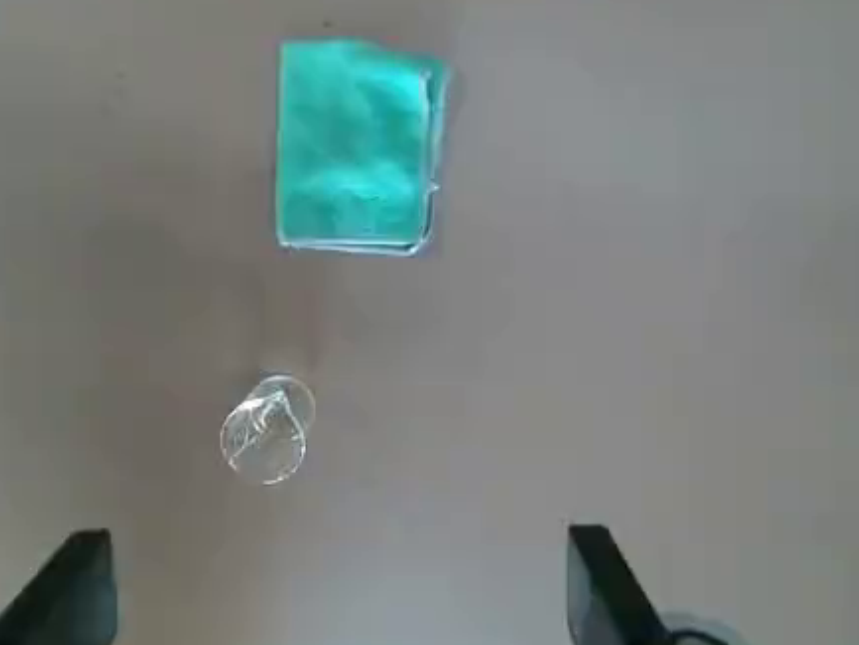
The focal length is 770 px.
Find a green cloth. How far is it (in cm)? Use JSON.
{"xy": [358, 104], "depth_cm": 53.8}
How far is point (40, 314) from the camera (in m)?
0.596
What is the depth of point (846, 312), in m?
0.560
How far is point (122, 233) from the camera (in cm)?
58.2
